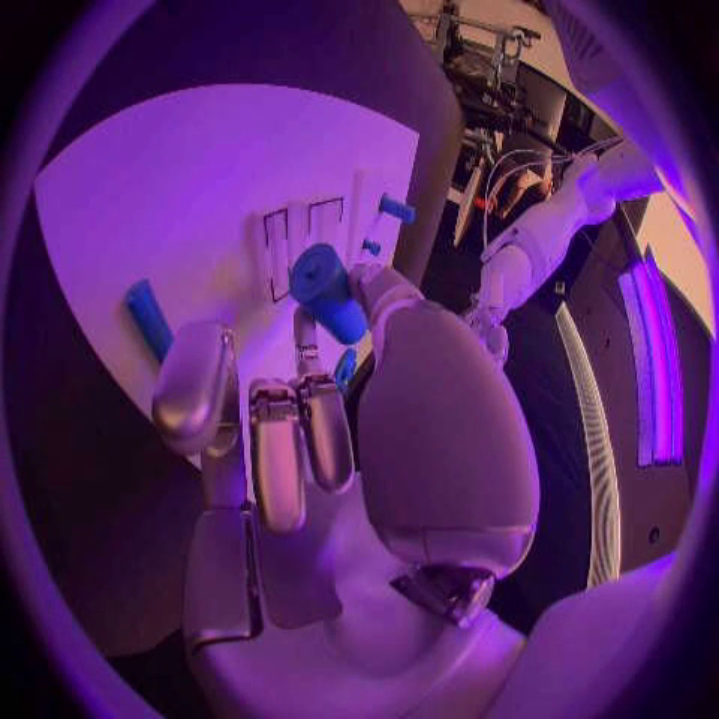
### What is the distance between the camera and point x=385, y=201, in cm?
21.6 centimeters

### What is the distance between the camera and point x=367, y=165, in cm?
17.6 centimeters

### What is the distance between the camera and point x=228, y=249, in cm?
10.5 centimeters

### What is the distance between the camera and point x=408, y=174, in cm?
25.9 centimeters

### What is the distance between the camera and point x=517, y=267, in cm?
27.9 centimeters

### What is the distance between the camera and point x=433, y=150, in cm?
30.4 centimeters

